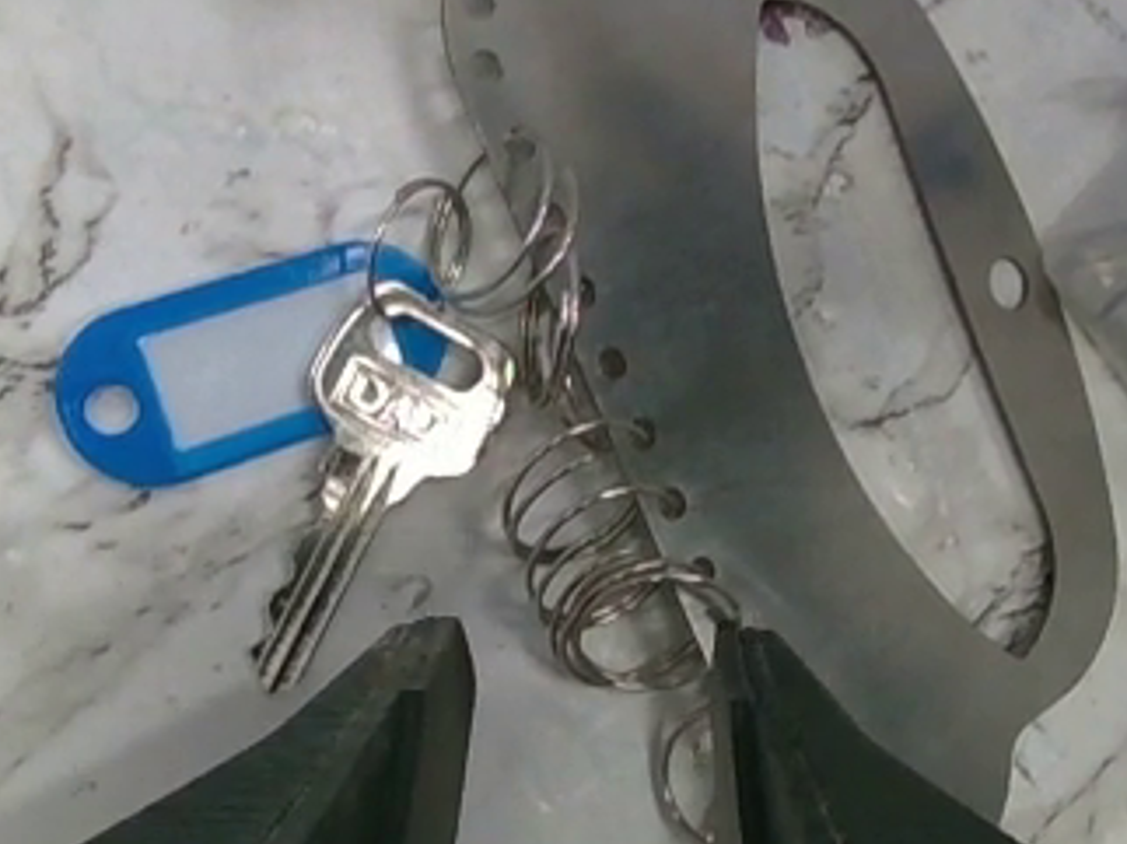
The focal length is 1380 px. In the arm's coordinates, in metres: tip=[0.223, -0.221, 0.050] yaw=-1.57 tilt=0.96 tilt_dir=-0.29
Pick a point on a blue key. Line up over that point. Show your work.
Blue key: at (351, 488)
Spot straight below the gripper: (488, 635)
Gap right in the image ≈ -0.018 m
Gap up in the image ≈ 0.020 m
Image right, in the arm's axes = (cos(yaw), sin(yaw)) = (cos(-1.57), sin(-1.57)) = (0.001, -1.000)
Image up, in the arm's axes = (-sin(yaw), cos(yaw)) = (1.000, 0.001)
Move = gap right · image right + gap up · image up = -0.018 · (0.001, -1.000) + 0.020 · (1.000, 0.001) = (0.020, 0.018) m
New position = tip + move = (0.223, -0.221) + (0.020, 0.018) = (0.243, -0.203) m
Length of the move = √(0.020² + 0.018²) = 0.027 m
Lined up already (within 0.02 m)? 0.027 ≥ 0.02, so no
